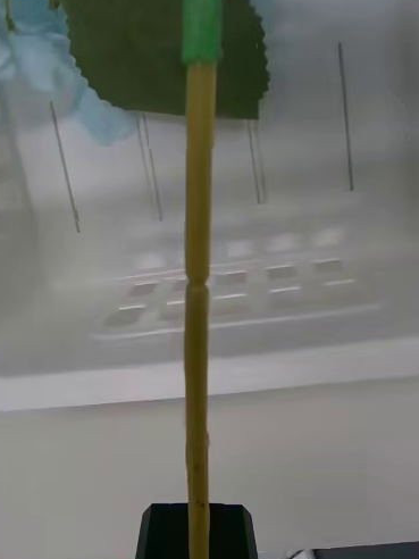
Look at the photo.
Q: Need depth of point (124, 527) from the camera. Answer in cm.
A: Point (124, 527) sits about 33cm away.
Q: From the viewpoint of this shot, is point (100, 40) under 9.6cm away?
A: no
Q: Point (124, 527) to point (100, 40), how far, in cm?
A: Around 32cm, point to point.
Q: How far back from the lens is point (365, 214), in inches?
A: Maybe 10in.
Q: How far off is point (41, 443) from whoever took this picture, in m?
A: About 0.32m from the camera.
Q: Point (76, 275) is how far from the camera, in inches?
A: Point (76, 275) sits about 11in away.
